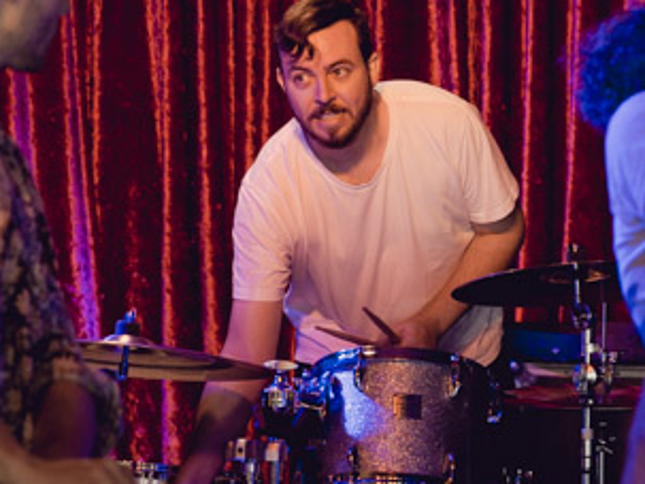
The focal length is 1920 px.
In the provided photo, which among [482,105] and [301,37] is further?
[482,105]

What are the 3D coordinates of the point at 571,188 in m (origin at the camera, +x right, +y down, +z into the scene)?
(0.82, -0.17, 6.29)

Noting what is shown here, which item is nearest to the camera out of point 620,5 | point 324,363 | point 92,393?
point 92,393

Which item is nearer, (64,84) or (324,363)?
(324,363)

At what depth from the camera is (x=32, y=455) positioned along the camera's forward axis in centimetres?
226

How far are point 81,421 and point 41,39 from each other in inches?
18.5

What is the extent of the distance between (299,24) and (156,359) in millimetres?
1136

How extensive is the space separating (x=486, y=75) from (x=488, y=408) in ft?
6.40

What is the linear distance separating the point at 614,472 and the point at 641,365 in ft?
1.26

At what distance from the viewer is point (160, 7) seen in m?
6.45

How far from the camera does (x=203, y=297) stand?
6431 mm

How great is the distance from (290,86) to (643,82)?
250 centimetres

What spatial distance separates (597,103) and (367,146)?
249 centimetres

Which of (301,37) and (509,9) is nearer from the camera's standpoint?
(301,37)

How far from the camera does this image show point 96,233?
6.49m

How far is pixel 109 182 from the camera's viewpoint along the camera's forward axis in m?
6.49

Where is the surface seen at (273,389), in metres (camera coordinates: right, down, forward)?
(-0.11, 0.34, 4.53)

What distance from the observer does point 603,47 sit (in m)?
2.73

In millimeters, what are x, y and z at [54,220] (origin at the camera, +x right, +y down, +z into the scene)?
(-888, -72, 6543)

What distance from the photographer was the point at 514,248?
5179 mm

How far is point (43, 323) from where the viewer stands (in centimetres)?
244

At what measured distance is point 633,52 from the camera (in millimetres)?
2683

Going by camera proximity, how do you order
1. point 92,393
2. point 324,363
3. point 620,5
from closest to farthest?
point 92,393, point 324,363, point 620,5
